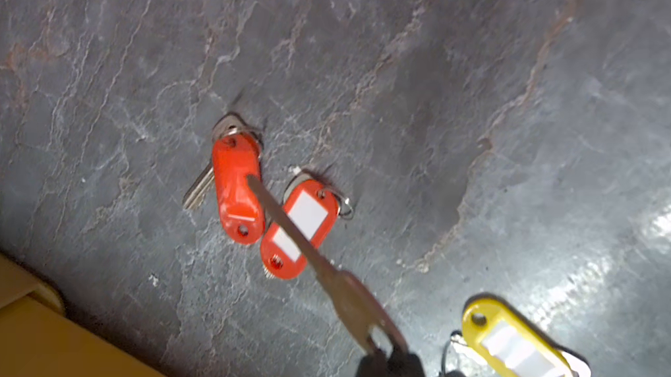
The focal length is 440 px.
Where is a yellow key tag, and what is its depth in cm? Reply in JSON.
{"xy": [516, 350], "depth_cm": 17.5}
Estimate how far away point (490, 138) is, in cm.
16.5
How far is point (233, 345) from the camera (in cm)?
22.0
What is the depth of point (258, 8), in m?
0.181
